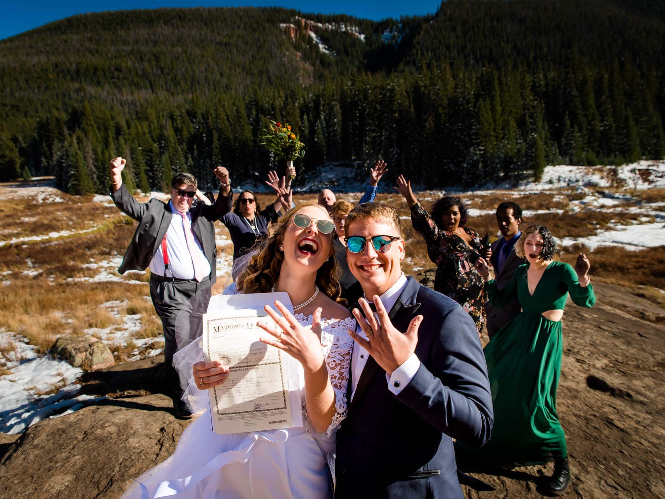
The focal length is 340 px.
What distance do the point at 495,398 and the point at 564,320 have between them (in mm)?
5084

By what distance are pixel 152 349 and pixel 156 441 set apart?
3398 mm

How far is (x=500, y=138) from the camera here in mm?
52029

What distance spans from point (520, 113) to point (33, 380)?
70.7 meters

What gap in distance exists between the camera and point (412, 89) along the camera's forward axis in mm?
65627

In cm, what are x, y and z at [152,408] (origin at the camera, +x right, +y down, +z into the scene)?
(-209, 185, 387)

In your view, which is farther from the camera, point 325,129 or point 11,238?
point 325,129

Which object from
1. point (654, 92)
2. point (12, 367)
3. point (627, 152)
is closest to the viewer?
point (12, 367)

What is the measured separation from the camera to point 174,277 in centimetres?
411

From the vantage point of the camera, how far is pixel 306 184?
69110mm

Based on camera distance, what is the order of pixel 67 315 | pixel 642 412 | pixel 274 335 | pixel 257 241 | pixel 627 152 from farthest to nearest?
pixel 627 152
pixel 67 315
pixel 642 412
pixel 257 241
pixel 274 335

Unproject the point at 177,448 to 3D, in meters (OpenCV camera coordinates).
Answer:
(-0.83, 1.06, 1.79)

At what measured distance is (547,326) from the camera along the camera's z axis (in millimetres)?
3208

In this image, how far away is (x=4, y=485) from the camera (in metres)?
2.60

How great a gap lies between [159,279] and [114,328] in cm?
430

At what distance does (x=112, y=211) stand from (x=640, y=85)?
93408mm

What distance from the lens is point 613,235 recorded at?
19433mm

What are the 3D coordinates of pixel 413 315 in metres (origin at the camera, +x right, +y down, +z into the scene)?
(0.36, 0.30, 1.53)

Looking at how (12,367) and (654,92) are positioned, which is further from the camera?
(654,92)

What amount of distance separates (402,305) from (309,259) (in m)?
0.69

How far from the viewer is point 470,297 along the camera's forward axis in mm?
3807

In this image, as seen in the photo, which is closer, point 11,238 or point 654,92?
point 11,238

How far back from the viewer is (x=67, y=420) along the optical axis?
3443 millimetres
